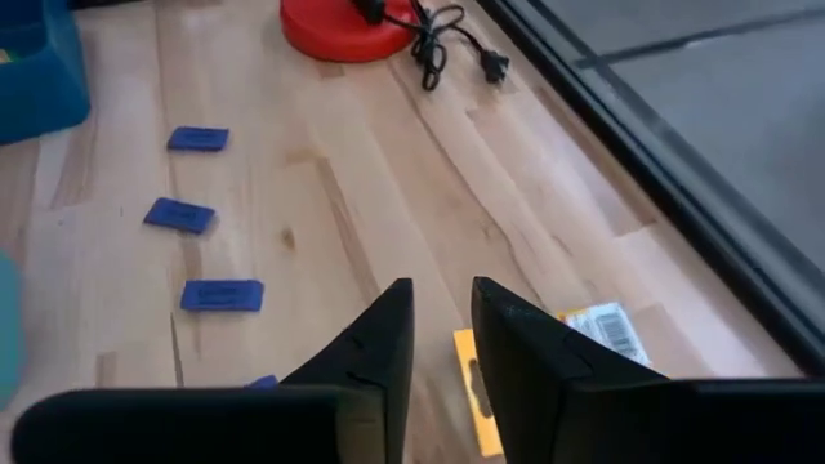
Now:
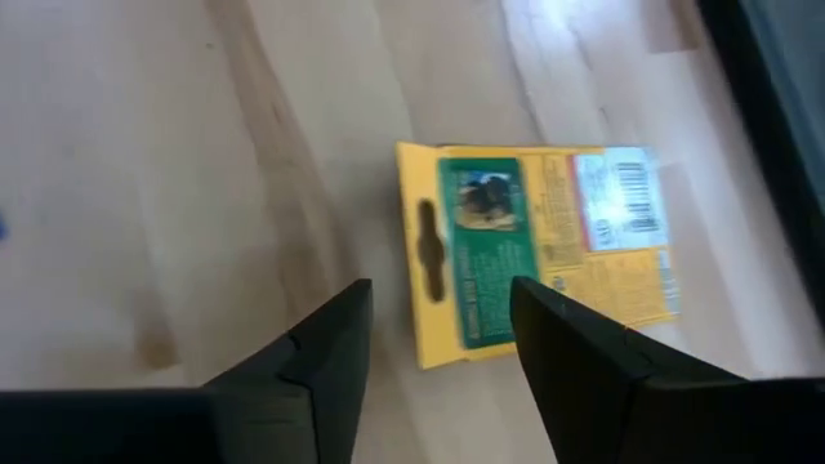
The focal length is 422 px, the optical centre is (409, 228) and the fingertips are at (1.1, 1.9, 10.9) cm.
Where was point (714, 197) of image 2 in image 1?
[693, 319]
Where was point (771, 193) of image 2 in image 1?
[746, 308]
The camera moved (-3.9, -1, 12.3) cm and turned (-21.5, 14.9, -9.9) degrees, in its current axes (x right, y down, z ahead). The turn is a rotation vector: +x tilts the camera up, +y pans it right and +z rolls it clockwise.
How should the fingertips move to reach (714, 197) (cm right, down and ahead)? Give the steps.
Same point in image 1: (693, 319)
Lens distortion: small
Without the rotation = (693, 319) rotated by (21.5, -14.9, 9.9) degrees = (546, 190)
Parallax in x = 546 - 714 = -168 px
Pixels from centre = 546 - 409 = 137 px
Depth = (focal length * move right - pixels from centre * move ahead) / parallax = (422 * (-3.9) - 137 * 12.3) / (-168) = (-1645.8 - 1685.1) / (-168) = -3330.9 / (-168) = 19.8 cm
Right of the camera: about 14.5 cm
Down from the camera: about -1.5 cm
Offset = (right, down, depth) - fingertips = (14.5, -1.5, 19.8) - (1.1, 1.9, 10.9) = (13.4, -3.4, 8.9) cm
If I closed now, would that point be between the fingertips? no
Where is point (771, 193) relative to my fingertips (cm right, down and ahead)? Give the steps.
Same point in image 1: (746, 308)
Lens distortion: small
Without the rotation = (746, 308) rotated by (21.5, -14.9, 9.9) degrees = (587, 187)
Parallax in x = 587 - 771 = -184 px
Pixels from centre = 587 - 409 = 178 px
Depth = (focal length * move right - pixels from centre * move ahead) / parallax = (422 * (-3.9) - 178 * 12.3) / (-184) = (-1645.8 - 2189.4) / (-184) = -3835.2 / (-184) = 20.8 cm
Right of the camera: about 18.1 cm
Down from the camera: about -1.7 cm
Offset = (right, down, depth) - fingertips = (18.1, -1.7, 20.8) - (1.1, 1.9, 10.9) = (17.0, -3.6, 9.9) cm
If I closed now, would that point be between the fingertips? no
